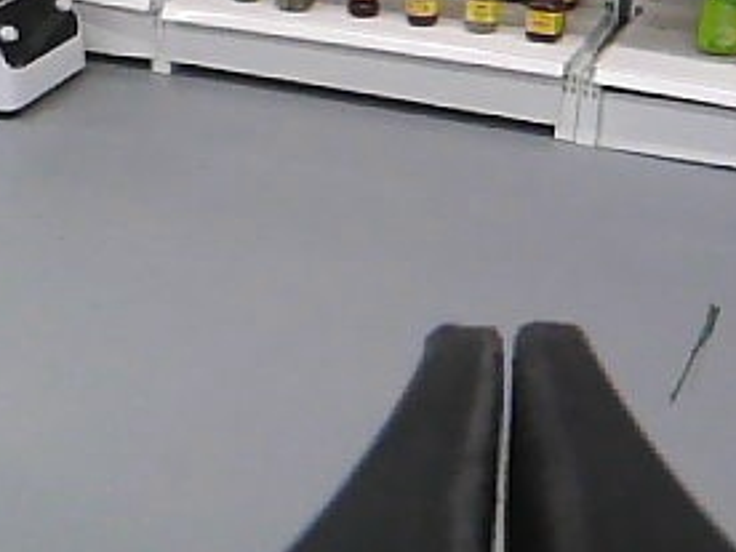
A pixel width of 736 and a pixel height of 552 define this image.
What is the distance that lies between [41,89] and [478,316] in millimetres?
1188

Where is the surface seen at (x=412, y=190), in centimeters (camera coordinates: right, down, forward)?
(7.7, -15.2, 238.8)

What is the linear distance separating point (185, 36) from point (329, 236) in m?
0.817

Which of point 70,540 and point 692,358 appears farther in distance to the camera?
point 692,358

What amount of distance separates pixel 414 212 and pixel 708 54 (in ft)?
2.491

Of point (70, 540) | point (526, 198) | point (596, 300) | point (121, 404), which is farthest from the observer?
point (526, 198)

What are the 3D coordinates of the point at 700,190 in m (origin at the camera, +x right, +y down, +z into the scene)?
(0.614, -0.153, 2.414)

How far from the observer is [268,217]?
2.283m

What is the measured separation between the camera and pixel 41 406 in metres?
1.796

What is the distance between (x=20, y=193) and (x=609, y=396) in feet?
7.661

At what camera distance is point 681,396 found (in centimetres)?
182.9

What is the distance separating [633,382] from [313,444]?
460 millimetres

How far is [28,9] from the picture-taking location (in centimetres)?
269.2

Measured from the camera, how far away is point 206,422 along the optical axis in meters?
1.770

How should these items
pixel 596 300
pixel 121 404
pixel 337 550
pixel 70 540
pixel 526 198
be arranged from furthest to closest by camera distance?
1. pixel 526 198
2. pixel 596 300
3. pixel 121 404
4. pixel 70 540
5. pixel 337 550

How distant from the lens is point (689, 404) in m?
1.817

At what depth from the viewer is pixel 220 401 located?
71.32 inches

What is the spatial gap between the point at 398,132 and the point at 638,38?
0.551m

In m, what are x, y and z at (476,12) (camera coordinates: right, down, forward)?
(0.218, -0.544, 2.690)

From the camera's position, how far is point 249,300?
80.39 inches

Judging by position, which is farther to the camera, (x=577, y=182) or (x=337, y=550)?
(x=577, y=182)

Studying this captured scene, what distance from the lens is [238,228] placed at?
2252 mm

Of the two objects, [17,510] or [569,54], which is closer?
[17,510]
